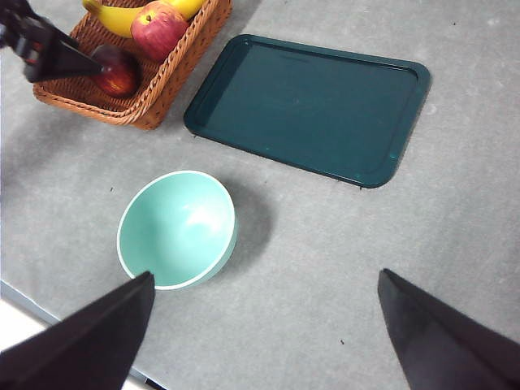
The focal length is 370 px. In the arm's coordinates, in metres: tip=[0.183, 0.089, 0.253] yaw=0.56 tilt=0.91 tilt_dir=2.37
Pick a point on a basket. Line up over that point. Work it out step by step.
Basket: at (138, 105)
Going straight down, the gripper lands at: (341, 353)
Error right in the picture ≈ -0.198 m
Error up in the picture ≈ 0.255 m
Picture right, in the arm's axes = (cos(yaw), sin(yaw)) = (cos(0.56), sin(0.56)) = (0.847, 0.531)
Picture up, in the arm's axes = (-sin(yaw), cos(yaw)) = (-0.531, 0.847)
Move = error right × picture right + error up × picture up = -0.198 × (0.847, 0.531) + 0.255 × (-0.531, 0.847) = (-0.303, 0.111) m
Target = tip + move = (0.183, 0.089) + (-0.303, 0.111) = (-0.120, 0.200) m
Length of the move = √((-0.303)² + 0.111²) = 0.323 m
Lined up to begin with (within 0.02 m)? 0.323 ≥ 0.02, so no
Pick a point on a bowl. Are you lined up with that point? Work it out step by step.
Bowl: at (176, 229)
Going straight down, the gripper lands at: (341, 353)
Error right in the picture ≈ -0.165 m
Error up in the picture ≈ 0.126 m
Picture right, in the arm's axes = (cos(yaw), sin(yaw)) = (cos(0.56), sin(0.56)) = (0.847, 0.531)
Picture up, in the arm's axes = (-sin(yaw), cos(yaw)) = (-0.531, 0.847)
Move = error right × picture right + error up × picture up = -0.165 × (0.847, 0.531) + 0.126 × (-0.531, 0.847) = (-0.207, 0.019) m
Target = tip + move = (0.183, 0.089) + (-0.207, 0.019) = (-0.024, 0.108) m
Length of the move = √((-0.207)² + 0.019²) = 0.208 m
Lined up (within 0.02 m)? 0.208 ≥ 0.02, so no
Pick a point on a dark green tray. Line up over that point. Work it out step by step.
Dark green tray: at (309, 105)
Going straight down, the gripper lands at: (341, 353)
Error right in the picture ≈ -0.012 m
Error up in the picture ≈ 0.271 m
Picture right, in the arm's axes = (cos(yaw), sin(yaw)) = (cos(0.56), sin(0.56)) = (0.847, 0.531)
Picture up, in the arm's axes = (-sin(yaw), cos(yaw)) = (-0.531, 0.847)
Move = error right × picture right + error up × picture up = -0.012 × (0.847, 0.531) + 0.271 × (-0.531, 0.847) = (-0.154, 0.223) m
Target = tip + move = (0.183, 0.089) + (-0.154, 0.223) = (0.029, 0.312) m
Length of the move = √((-0.154)² + 0.223²) = 0.271 m
Lined up to begin with (within 0.02 m)? 0.271 ≥ 0.02, so no
